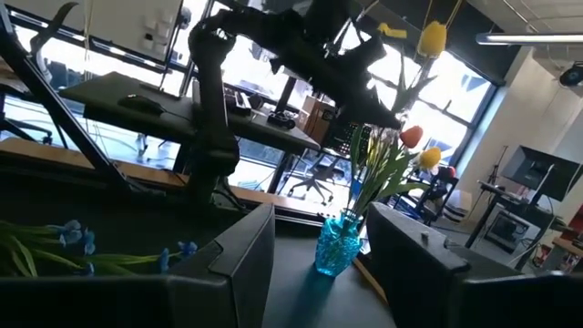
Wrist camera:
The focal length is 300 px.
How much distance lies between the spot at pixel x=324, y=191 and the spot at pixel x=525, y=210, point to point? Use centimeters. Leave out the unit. 200.9
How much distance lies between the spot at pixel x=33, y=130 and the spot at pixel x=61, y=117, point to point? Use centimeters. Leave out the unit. 227.8
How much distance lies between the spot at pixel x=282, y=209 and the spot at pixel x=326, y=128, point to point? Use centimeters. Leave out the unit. 177.4
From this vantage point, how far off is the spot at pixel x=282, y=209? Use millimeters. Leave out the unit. 747
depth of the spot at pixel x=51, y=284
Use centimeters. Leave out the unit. 3.5
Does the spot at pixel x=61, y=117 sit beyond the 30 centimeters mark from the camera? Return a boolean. True
